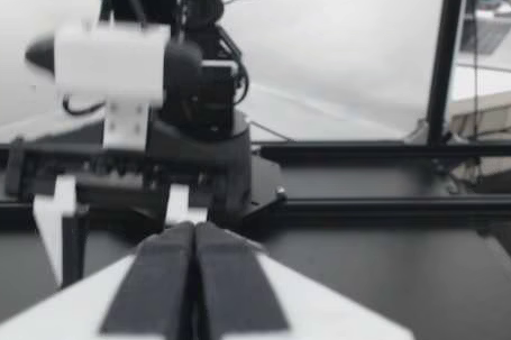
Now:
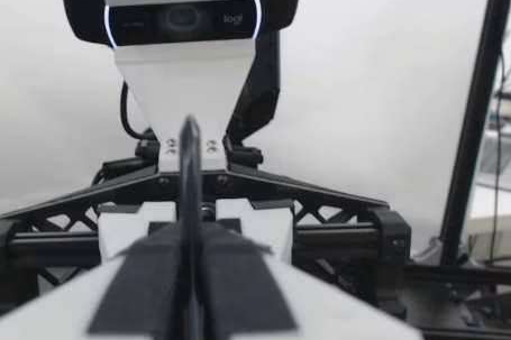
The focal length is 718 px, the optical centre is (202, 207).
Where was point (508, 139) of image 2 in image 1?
[502, 19]
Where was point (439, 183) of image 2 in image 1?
[424, 69]
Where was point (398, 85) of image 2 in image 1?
out of view
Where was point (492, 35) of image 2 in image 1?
out of view
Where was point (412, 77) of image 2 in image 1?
out of view
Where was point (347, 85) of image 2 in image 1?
out of view
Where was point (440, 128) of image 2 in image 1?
[422, 18]
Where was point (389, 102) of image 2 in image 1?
out of view
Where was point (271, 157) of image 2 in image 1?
[269, 58]
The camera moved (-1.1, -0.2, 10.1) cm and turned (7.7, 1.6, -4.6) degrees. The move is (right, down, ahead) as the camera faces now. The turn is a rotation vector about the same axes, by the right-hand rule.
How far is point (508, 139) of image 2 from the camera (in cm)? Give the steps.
Match in image 1: (502, 19)
Lens distortion: small
With the camera's turn undone = (502, 19) rotated by (-7.7, -1.6, 4.6) degrees = (482, 143)
Disparity in x = 482 − 508 = -26 px
Pixels from centre = 482 − 202 = 280 px
Depth = (focal length × move right − pixels from centre × move ahead) / disparity = (718 × (-1.1) − 280 × 10.1) / (-26) = (-789.8 − 2828) / (-26) = -3617.8 / (-26) = 139.1 cm
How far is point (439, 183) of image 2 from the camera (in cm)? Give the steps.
Match in image 1: (424, 69)
Lens distortion: small
With the camera's turn undone = (424, 69) rotated by (-7.7, -1.6, 4.6) degrees = (405, 185)
Disparity in x = 405 − 439 = -34 px
Pixels from centre = 405 − 202 = 203 px
Depth = (focal length × move right − pixels from centre × move ahead) / disparity = (718 × (-1.1) − 203 × 10.1) / (-34) = (-789.8 − 2050.3) / (-34) = -2840.1 / (-34) = 83.5 cm
